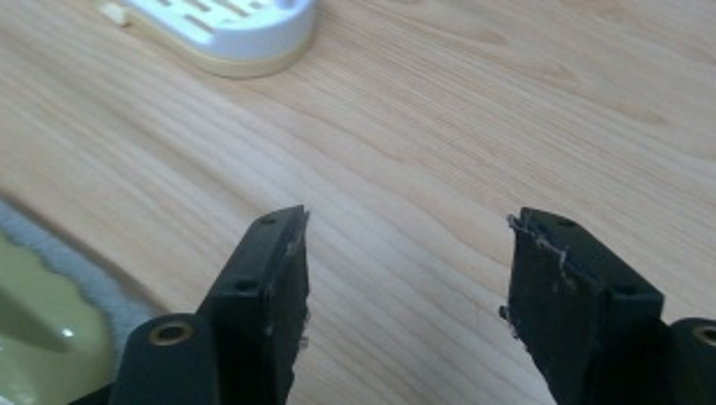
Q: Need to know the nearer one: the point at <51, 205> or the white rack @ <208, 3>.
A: The point at <51, 205> is closer.
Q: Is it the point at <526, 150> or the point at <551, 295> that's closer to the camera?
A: The nearer one is the point at <551, 295>.
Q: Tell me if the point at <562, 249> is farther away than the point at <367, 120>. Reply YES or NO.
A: NO
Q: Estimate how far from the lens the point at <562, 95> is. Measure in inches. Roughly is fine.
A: That's 9 in.
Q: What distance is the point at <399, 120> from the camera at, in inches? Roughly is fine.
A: Somewhere near 9 in.
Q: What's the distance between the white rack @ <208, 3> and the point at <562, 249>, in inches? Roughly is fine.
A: Close to 8 in.
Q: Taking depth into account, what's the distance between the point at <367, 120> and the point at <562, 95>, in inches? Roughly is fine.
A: Roughly 4 in.
